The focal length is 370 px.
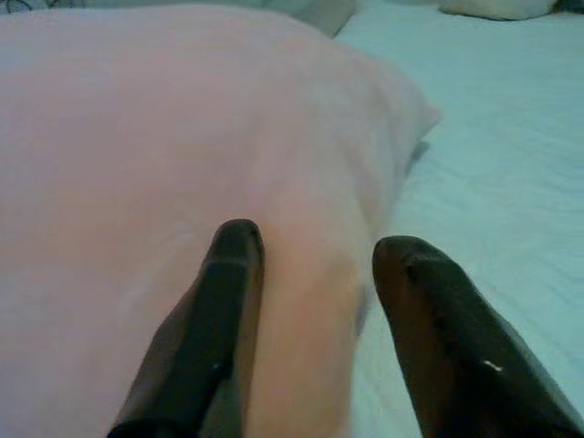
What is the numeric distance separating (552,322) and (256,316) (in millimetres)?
240

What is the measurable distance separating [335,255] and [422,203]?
0.243 m

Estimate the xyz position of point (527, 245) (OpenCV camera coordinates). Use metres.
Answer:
(0.186, 0.022, 0.292)

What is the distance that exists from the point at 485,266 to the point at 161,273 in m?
0.248

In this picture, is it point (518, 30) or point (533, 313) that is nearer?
point (533, 313)

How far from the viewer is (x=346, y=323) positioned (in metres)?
0.105

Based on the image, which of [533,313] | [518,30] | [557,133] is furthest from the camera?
[518,30]

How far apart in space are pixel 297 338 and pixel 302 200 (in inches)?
1.87

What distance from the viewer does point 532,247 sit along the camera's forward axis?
29.0 cm

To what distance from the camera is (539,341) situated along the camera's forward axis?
22.8 cm

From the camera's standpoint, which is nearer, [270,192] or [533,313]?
[270,192]

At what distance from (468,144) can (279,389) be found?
40.2 cm

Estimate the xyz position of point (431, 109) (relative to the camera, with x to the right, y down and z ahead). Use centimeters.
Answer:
(14.9, -11.5, 39.8)

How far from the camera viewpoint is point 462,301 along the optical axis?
0.216 feet

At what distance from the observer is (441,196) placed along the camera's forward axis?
0.341 meters

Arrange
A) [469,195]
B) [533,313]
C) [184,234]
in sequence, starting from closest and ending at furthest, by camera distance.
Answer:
1. [184,234]
2. [533,313]
3. [469,195]

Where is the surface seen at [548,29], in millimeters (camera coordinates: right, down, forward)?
(575, -420, 833)

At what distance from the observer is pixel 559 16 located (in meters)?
0.889

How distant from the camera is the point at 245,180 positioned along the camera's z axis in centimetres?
12.9

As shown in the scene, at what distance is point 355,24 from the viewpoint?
0.843 metres

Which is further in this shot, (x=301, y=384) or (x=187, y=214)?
(x=187, y=214)

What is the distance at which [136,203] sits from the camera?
102mm

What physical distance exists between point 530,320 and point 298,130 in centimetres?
20.0
